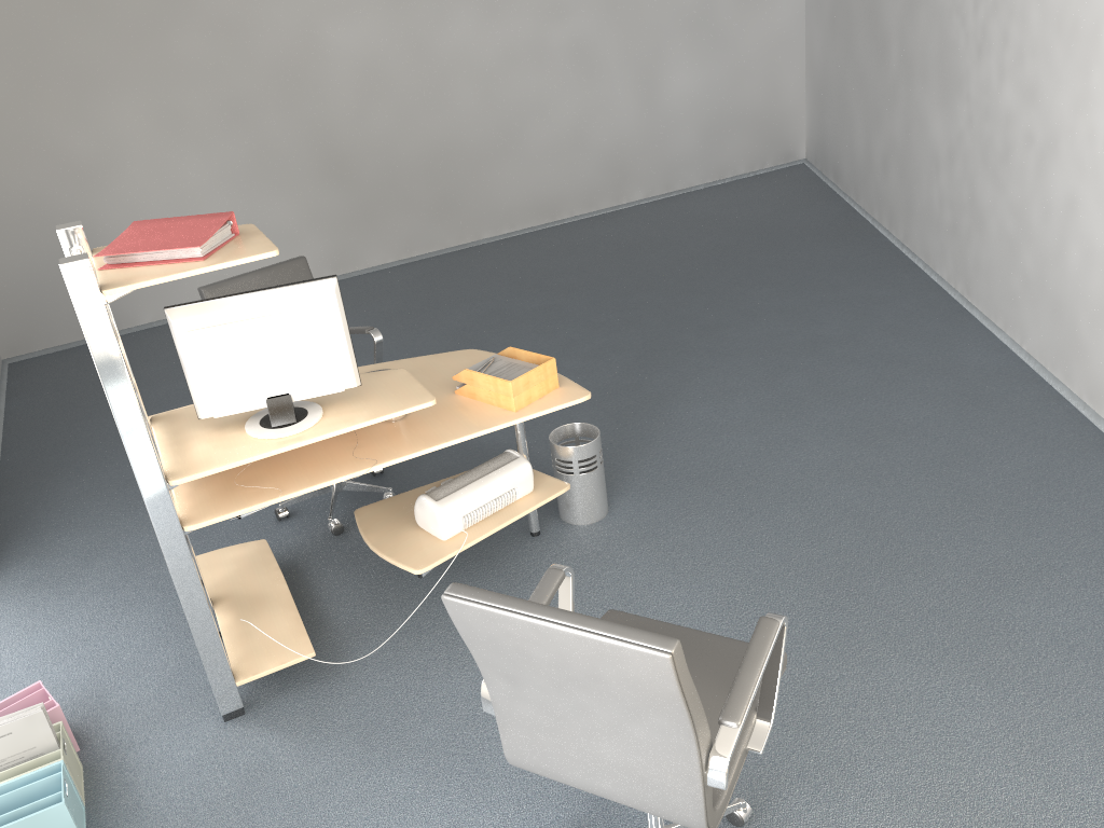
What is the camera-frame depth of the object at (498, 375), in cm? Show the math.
Opposite edges: (453, 379), (554, 360)
Physical span across the line of sight ≈ 36.6 cm
Apparent span = √((554 - 453)² + (379 - 360)²) = 103 px
Focal length ≈ 960 px
Depth = focal length × physical span / apparent span = 960 × 36.6 / 103 = 341.1 cm
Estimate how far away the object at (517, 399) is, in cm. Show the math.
Opposite edges: (455, 392), (558, 386)
Physical span across the line of sight ≈ 37.0 cm
Apparent span = √((558 - 455)² + (392 - 386)²) = 103 px
Depth = focal length × physical span / apparent span = 960 × 37.0 / 103 = 344.9 cm
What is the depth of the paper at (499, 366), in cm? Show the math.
Opposite edges: (471, 370), (537, 363)
Physical span across the line of sight ≈ 23.7 cm
Apparent span = √((537 - 471)² + (370 - 363)²) = 66 px
Depth = focal length × physical span / apparent span = 960 × 23.7 / 66 = 344.7 cm
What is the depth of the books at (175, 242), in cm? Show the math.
Opposite edges: (103, 247), (238, 234)
Physical span across the line of sight ≈ 39.4 cm
Apparent span = √((238 - 103)² + (247 - 234)²) = 136 px
Depth = focal length × physical span / apparent span = 960 × 39.4 / 136 = 278.1 cm
